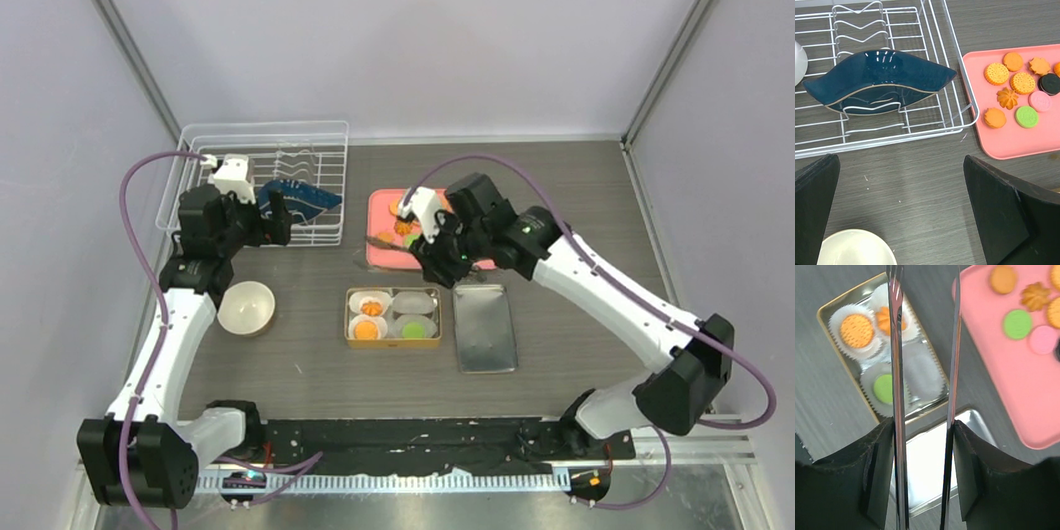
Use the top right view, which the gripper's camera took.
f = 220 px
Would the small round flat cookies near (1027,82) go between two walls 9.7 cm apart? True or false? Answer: True
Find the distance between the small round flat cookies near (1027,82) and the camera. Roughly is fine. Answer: 42 cm.
